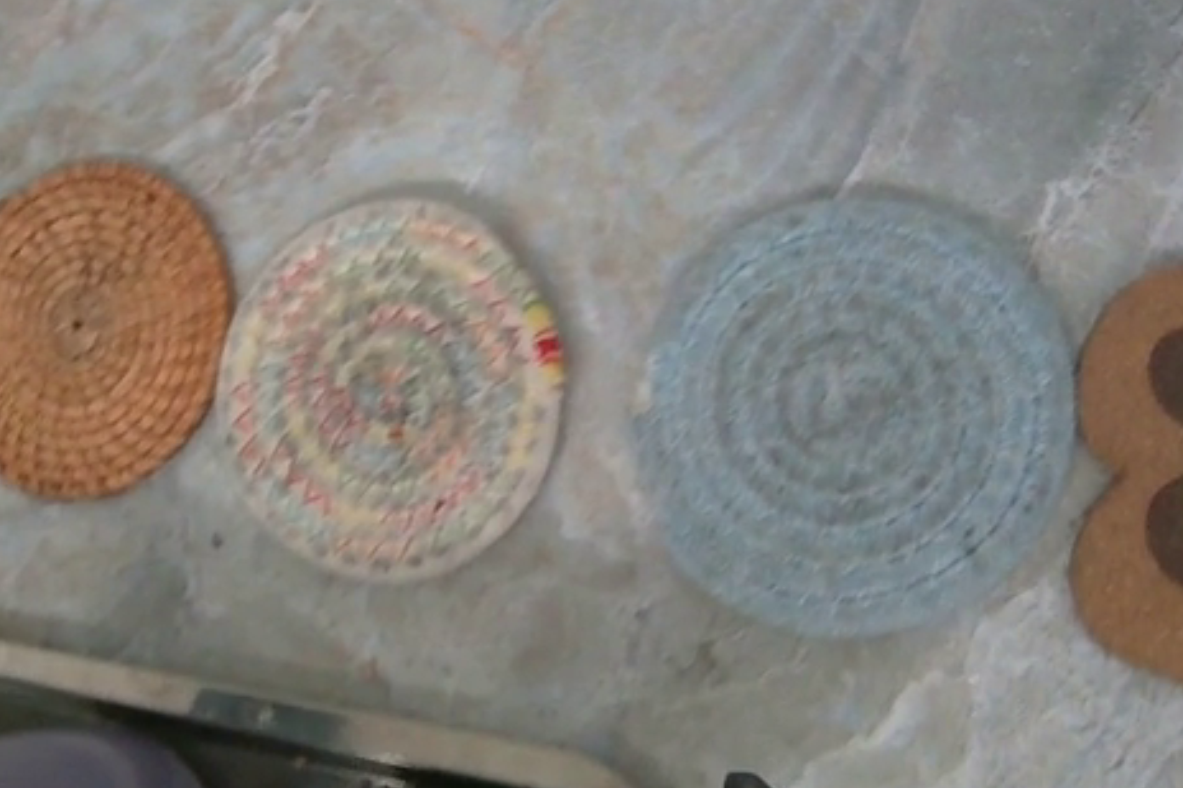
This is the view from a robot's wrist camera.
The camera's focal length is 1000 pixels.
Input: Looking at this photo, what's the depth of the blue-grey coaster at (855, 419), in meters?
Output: The depth is 0.244 m.
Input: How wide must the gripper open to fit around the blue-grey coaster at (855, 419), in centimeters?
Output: About 10.2 cm, judging by the image.
